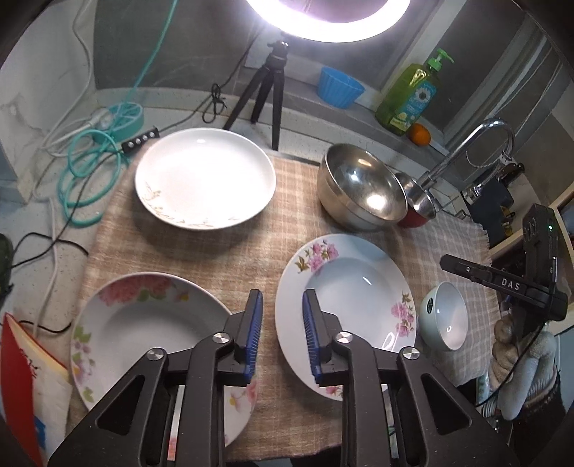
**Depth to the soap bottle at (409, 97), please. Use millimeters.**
Roughly 379 mm from the viewpoint.

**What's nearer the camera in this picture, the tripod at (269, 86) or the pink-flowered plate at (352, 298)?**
Going with the pink-flowered plate.

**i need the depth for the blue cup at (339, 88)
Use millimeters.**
Depth: 381 mm.

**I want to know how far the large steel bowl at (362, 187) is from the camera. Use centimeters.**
Its depth is about 33.2 cm.

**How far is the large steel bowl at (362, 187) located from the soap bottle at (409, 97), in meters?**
approx 0.307 m

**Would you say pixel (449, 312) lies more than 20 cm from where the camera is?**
Yes

